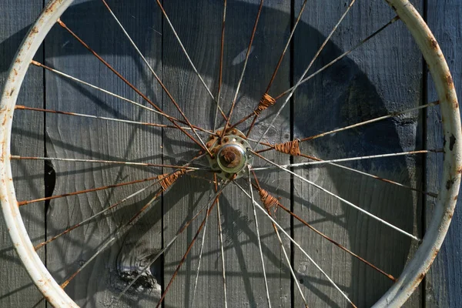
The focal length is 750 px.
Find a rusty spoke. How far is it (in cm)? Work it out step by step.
Location: (105, 162)
Edge pixels: (11, 156), (208, 169)
Apparent size = √((208 − 11)² + (169 − 156)²) = 197 px
Actual size ≈ 23.5 cm
Distance from the camera = focal length × actual size / apparent size = 750 × 23.5 / 197 = 89.5 cm
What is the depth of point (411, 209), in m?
0.94
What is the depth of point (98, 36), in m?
0.94
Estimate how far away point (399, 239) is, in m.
0.94
